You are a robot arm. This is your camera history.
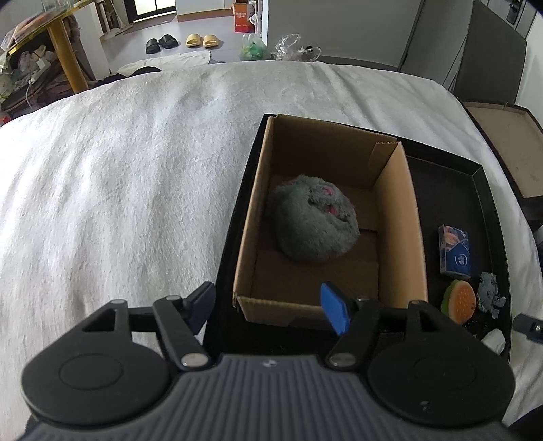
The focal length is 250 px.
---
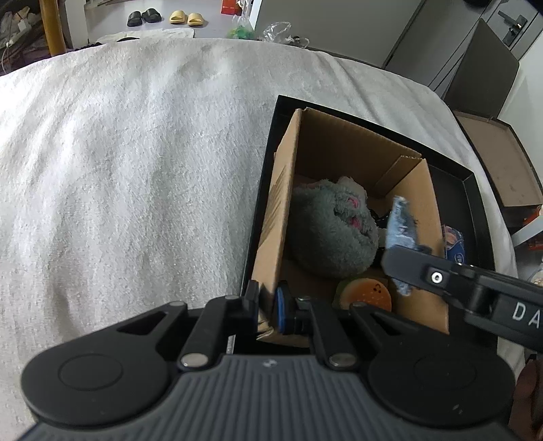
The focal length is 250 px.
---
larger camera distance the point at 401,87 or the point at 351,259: the point at 401,87
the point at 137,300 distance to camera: 20 centimeters
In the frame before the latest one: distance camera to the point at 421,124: 40 centimeters
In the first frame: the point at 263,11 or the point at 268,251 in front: the point at 268,251
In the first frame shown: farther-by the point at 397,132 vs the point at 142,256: 12 centimeters
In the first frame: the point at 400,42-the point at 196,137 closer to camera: the point at 196,137
